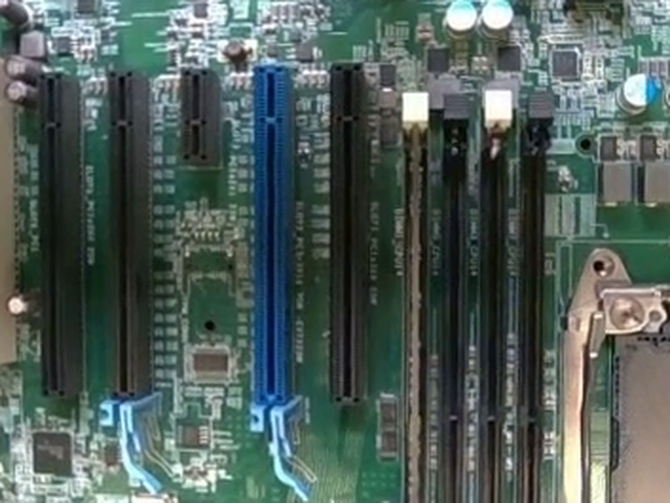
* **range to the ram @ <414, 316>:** 7.9 in.
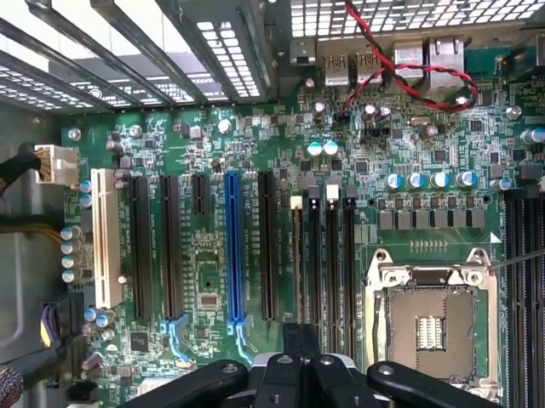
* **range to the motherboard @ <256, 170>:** 8.3 in.
